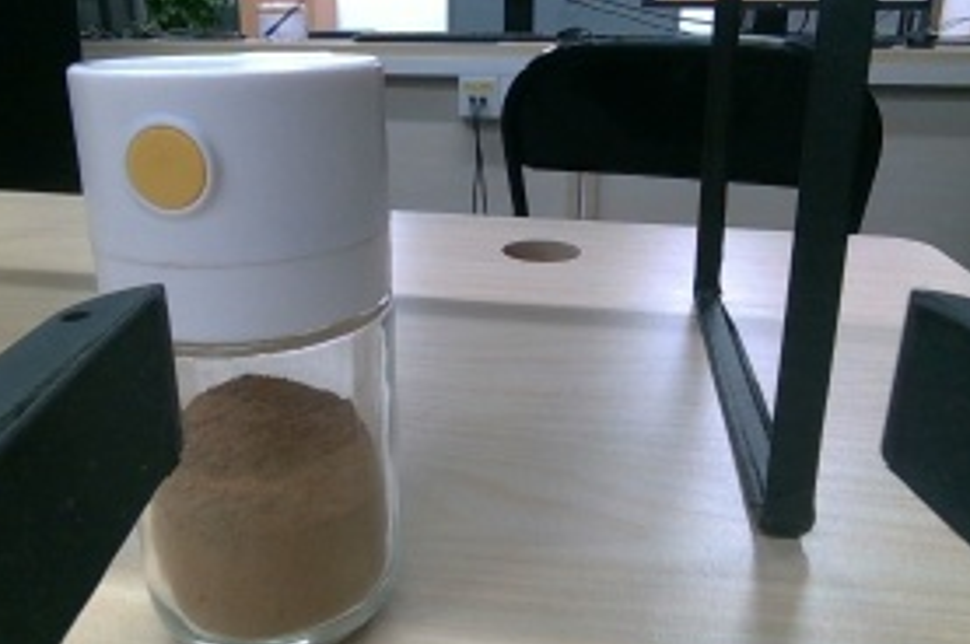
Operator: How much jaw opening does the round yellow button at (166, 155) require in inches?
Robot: 0.6 in
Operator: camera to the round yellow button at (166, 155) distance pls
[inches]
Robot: 5.0 in
